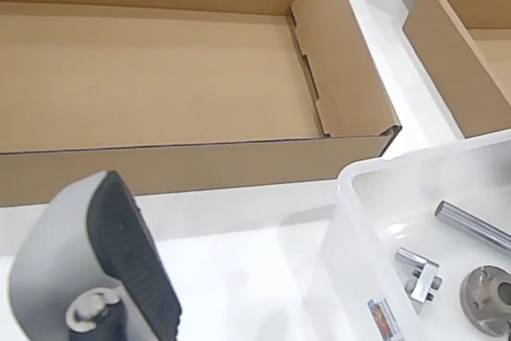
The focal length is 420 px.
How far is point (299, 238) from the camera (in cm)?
32.5
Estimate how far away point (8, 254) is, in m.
0.261
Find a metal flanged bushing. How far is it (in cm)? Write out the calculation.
Location: (489, 297)
Opposite edges: (489, 266), (489, 334)
Size in the image = 334 - 266 = 68 px
True size: about 5.2 cm
Distance = focal length * true size / size in the image = 420 * 5.2 / 68 = 32.1 cm
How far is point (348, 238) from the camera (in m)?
0.250
